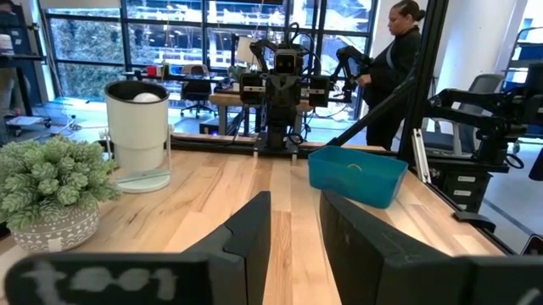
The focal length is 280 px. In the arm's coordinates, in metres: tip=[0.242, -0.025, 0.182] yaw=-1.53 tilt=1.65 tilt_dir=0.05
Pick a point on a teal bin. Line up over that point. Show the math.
Teal bin: pixel (362, 174)
Spot straight below the gripper: below the image
Offset right in the image ≈ 0.166 m
Offset up in the image ≈ 0.394 m
Image right, in the arm's axes = (cos(yaw), sin(yaw)) = (cos(-1.53), sin(-1.53)) = (0.041, -0.999)
Image up, in the arm's axes = (-sin(yaw), cos(yaw)) = (0.999, 0.041)
Move = offset right × image right + offset up × image up = 0.166 × (0.041, -0.999) + 0.394 × (0.999, 0.041) = (0.400, -0.150) m
New position = tip + move = (0.242, -0.025) + (0.400, -0.150) = (0.642, -0.175) m
Distance to move = √(0.400² + (-0.150)²) = 0.427 m
Lined up to begin with (within 0.02 m)? 0.427 ≥ 0.02, so no
